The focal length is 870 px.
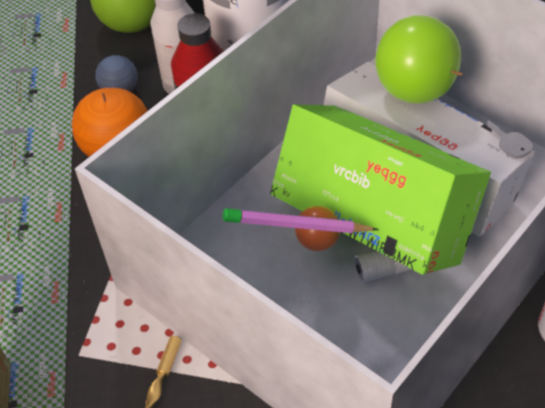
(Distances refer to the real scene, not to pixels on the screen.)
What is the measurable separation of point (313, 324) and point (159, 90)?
1.122ft

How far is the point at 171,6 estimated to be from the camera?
875 millimetres

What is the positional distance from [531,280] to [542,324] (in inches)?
1.60

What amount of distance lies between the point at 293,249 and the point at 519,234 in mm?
259

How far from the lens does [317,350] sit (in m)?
0.59

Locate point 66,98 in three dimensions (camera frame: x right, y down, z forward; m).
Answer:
(-0.518, -0.267, 2.245)

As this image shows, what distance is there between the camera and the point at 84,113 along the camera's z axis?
86.3 cm

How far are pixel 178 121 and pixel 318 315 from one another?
0.21 m

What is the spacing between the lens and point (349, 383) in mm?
589

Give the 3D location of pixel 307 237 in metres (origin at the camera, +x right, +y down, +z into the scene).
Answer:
(0.030, 0.029, 0.749)

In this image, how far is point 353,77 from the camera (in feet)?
2.83

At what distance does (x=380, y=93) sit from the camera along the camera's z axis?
0.85 m

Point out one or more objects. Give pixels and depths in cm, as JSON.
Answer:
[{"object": "key", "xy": [512, 142], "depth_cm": 80.2}, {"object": "ball", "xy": [116, 73], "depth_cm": 93.4}, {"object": "box", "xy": [381, 185], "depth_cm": 73.9}]

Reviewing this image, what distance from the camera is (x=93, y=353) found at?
775 millimetres

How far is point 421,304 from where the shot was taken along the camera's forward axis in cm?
78.5
